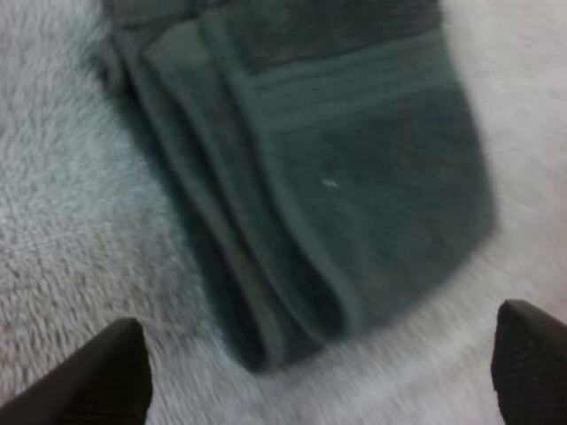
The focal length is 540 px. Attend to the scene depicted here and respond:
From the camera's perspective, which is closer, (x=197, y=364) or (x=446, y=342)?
(x=197, y=364)

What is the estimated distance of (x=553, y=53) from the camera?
1.114 ft

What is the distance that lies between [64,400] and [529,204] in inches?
11.07

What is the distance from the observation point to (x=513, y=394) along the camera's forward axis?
81 mm

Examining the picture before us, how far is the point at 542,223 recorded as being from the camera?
0.991 feet

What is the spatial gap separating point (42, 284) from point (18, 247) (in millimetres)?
12

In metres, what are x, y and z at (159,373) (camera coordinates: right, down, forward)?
(-0.042, 0.047, 0.167)

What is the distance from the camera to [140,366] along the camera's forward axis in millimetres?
92

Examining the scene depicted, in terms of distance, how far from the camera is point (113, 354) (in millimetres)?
82

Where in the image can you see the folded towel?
(354, 177)

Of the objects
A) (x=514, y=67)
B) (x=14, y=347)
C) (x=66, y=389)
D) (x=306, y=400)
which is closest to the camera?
(x=66, y=389)

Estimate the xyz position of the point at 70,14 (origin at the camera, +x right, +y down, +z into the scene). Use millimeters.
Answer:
(-71, -66, 172)

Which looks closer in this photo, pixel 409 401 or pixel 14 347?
pixel 14 347

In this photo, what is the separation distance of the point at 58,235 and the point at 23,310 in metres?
0.023

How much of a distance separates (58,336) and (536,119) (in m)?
0.278

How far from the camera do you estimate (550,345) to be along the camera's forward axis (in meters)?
0.075

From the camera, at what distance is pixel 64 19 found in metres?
0.171

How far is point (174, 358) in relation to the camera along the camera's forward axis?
0.561ft
